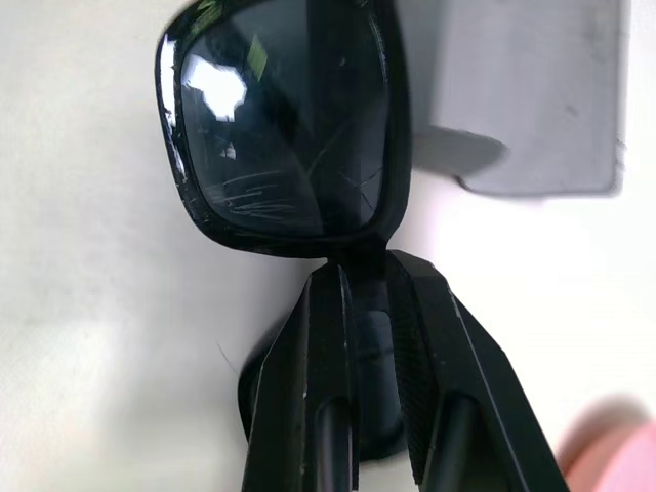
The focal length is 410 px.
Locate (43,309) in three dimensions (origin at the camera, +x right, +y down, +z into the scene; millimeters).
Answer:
(-68, 15, 98)

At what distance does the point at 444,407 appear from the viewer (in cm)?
6.0

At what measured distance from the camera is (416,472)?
6.9 cm

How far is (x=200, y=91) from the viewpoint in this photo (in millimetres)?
85

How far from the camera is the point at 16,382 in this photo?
0.096 meters

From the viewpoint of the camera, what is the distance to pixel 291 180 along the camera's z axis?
9.1 centimetres

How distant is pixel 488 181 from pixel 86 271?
14.2 cm

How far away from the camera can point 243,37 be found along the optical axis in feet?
0.277

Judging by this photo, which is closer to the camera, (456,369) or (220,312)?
(456,369)

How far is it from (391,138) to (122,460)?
108 millimetres

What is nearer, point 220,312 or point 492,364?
point 492,364

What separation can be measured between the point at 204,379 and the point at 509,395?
0.085 m

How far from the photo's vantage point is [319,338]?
0.067 metres

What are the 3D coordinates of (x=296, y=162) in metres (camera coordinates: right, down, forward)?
(-0.006, -0.019, 0.091)

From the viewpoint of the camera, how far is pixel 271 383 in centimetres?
6.3

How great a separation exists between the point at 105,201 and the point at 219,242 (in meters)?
0.034

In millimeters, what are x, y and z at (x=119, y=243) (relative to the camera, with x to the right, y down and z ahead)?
(-53, -1, 105)

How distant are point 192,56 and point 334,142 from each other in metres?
0.035

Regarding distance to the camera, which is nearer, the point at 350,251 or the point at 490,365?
the point at 490,365

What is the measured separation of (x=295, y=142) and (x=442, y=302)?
4.6cm

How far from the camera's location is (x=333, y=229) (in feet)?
0.303
